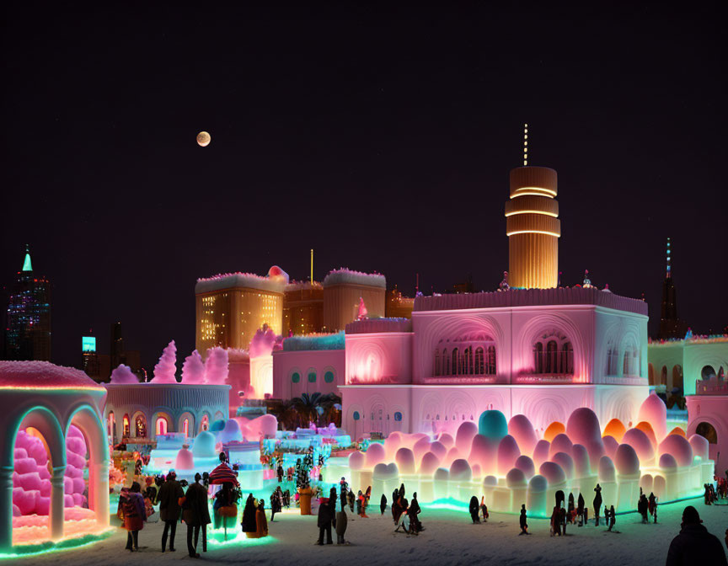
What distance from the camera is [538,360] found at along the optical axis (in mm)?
40031

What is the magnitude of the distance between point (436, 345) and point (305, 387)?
14.4 meters

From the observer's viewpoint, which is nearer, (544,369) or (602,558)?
(602,558)

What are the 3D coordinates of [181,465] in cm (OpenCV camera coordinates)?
(-549, 549, 2700)

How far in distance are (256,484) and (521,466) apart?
8073mm

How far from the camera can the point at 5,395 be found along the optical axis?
16844 millimetres

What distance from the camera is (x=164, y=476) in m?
28.3

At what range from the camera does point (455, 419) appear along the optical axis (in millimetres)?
41188

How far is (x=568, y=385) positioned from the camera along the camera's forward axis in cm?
3862

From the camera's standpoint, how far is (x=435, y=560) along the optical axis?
1766 centimetres

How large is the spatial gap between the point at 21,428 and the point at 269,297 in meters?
51.3

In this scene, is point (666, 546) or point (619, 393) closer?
point (666, 546)

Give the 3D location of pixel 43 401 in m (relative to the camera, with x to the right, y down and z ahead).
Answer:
(-6.17, 2.28, 17.25)

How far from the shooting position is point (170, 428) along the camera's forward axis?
4659 cm

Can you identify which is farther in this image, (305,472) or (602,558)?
(305,472)

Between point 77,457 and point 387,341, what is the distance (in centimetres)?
2461

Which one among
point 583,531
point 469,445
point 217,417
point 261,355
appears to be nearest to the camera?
point 583,531

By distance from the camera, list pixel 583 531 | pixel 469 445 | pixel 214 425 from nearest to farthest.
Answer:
pixel 583 531 → pixel 469 445 → pixel 214 425

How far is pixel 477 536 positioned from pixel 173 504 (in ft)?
25.4

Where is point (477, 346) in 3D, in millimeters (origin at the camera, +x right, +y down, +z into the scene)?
(5279, 2963, 41781)

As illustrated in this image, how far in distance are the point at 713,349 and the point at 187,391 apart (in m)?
28.3

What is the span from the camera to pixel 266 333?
61.1 m

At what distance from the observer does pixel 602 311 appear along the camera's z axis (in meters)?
39.6
